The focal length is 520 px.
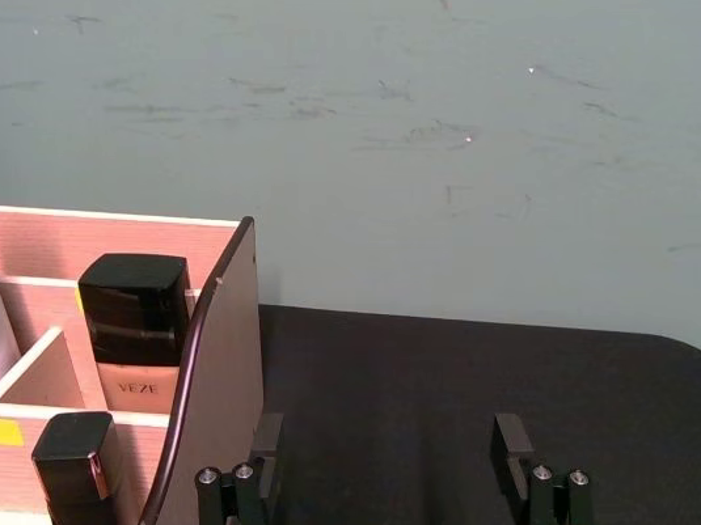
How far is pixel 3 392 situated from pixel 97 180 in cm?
24.8

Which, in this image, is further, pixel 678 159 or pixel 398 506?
pixel 678 159

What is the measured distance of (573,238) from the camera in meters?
0.415

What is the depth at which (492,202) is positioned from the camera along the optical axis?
0.405 metres

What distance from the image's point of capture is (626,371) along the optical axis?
0.393 meters

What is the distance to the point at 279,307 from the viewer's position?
0.446m

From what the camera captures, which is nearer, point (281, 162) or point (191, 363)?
point (191, 363)

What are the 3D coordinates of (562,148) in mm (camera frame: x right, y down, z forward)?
(159, -85, 381)

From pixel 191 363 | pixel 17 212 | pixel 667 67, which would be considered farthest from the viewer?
pixel 667 67

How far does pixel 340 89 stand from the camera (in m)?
0.372

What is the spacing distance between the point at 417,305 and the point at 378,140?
5.95 inches

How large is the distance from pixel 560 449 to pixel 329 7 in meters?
0.329

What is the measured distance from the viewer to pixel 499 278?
0.437m

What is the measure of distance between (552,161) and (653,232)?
0.351ft

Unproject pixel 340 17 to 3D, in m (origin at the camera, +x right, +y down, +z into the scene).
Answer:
(-0.007, -0.166, 0.350)

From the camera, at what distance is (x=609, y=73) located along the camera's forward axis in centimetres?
35.4

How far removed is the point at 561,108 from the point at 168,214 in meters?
0.317

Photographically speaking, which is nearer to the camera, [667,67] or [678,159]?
[667,67]

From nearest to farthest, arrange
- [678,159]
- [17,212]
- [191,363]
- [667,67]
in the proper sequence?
1. [191,363]
2. [17,212]
3. [667,67]
4. [678,159]

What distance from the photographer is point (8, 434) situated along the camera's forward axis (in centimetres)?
20.0

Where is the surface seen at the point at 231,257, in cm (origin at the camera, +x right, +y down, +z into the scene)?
(-5.5, -0.2, 24.1)

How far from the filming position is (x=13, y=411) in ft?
0.644

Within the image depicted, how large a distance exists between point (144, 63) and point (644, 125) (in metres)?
0.364
